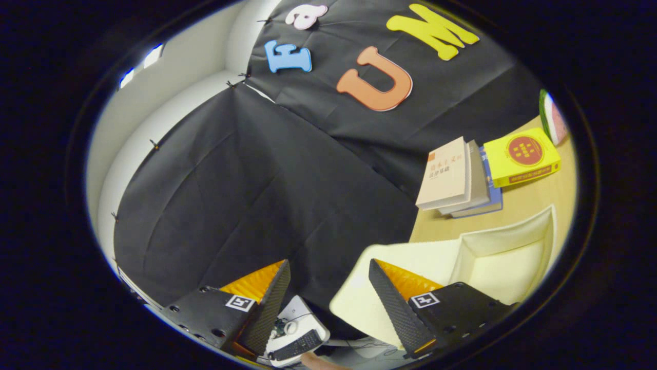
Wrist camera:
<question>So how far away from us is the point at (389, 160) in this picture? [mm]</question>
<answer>About 891 mm.</answer>
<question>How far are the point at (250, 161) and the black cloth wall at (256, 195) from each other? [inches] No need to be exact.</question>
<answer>About 9 in.</answer>
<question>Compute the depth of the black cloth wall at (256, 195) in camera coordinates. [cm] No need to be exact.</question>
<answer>About 83 cm.</answer>
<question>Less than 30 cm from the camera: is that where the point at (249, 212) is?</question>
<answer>No.</answer>
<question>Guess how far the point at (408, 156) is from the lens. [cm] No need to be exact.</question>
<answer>About 82 cm.</answer>
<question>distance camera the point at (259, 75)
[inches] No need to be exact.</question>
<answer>About 32 in.</answer>
